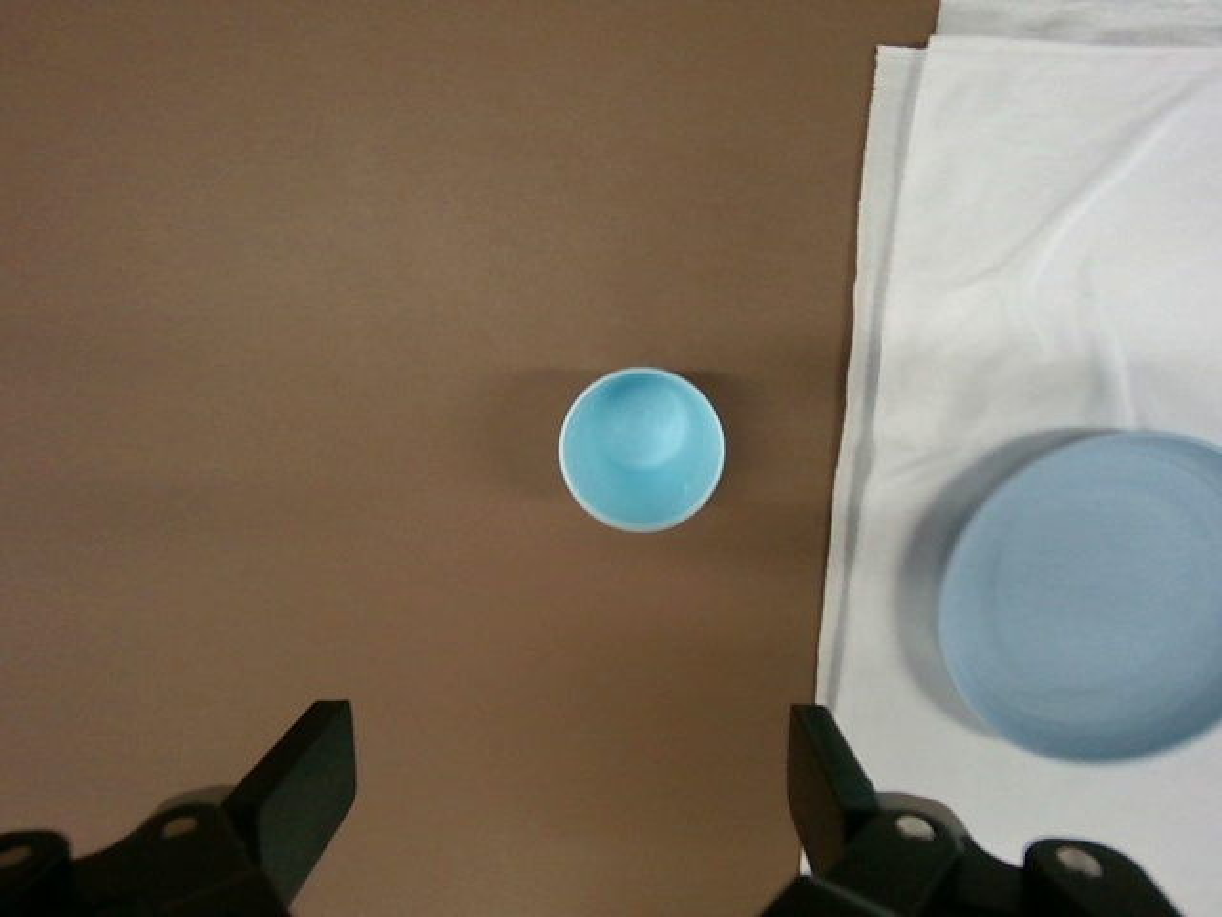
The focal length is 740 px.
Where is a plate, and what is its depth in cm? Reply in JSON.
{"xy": [1079, 606], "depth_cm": 42.9}
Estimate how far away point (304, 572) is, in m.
0.447
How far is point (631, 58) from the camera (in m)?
0.384
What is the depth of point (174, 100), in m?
0.395
